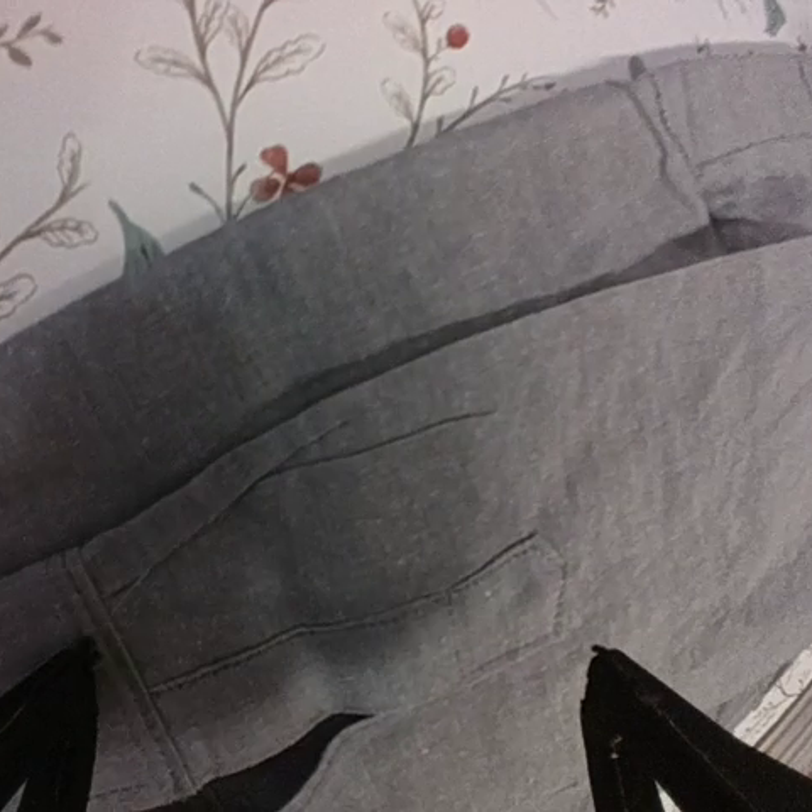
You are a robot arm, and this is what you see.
Gripper needs to face the grey garment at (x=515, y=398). What's the shift across and up/down?
Answer:
3.7 centimeters to the right and 3.5 centimeters up should do it.
Still short of the grey garment after the jaws advance 3 centimeters straight ahead? Reply YES or NO.
Answer:
YES.
